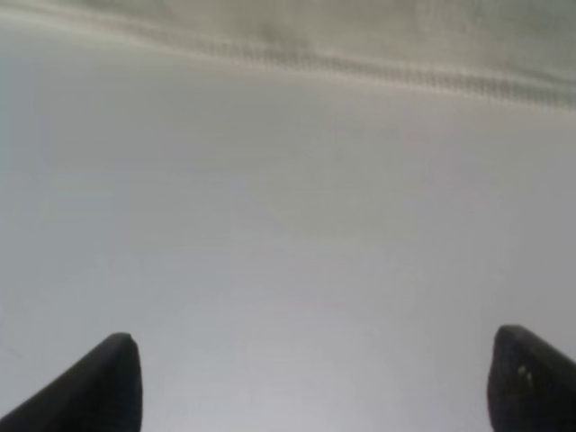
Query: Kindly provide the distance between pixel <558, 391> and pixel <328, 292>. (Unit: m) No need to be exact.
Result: The direct distance between pixel <558, 391> and pixel <328, 292> works out to 0.10 m.
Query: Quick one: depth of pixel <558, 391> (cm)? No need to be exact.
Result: Pixel <558, 391> appears at a camera distance of 9 cm.
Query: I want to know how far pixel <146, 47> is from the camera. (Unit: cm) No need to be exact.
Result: The range from the camera to pixel <146, 47> is 17 cm.
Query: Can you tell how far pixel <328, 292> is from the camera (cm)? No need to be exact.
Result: Pixel <328, 292> appears at a camera distance of 19 cm.
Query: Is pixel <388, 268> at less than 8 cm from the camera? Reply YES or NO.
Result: NO.
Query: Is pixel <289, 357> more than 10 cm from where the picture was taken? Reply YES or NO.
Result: YES.
